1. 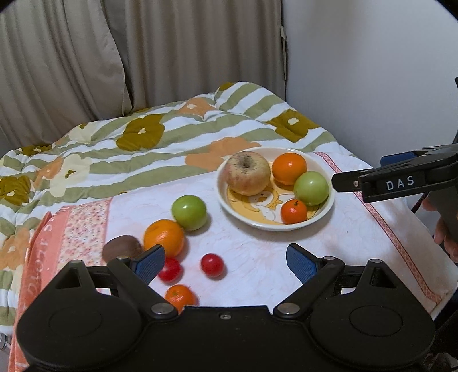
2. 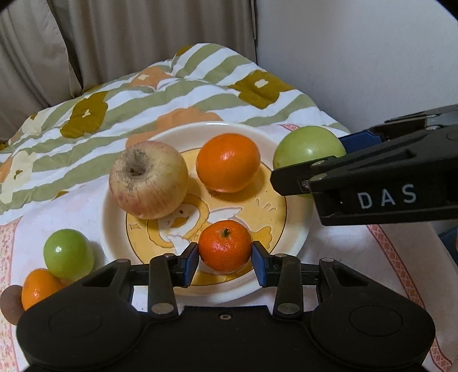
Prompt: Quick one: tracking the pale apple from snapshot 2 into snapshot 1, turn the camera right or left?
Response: right

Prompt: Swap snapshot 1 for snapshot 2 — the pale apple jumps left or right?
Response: left

